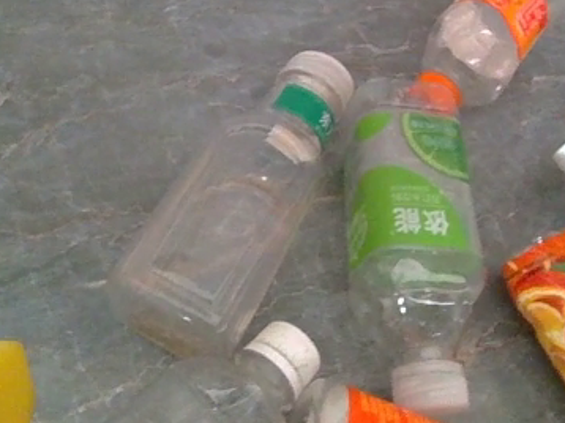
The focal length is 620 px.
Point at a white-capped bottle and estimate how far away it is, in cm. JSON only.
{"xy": [191, 284], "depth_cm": 24.1}
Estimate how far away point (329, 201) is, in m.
0.341
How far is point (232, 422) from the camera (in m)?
0.221
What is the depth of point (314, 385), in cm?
24.4
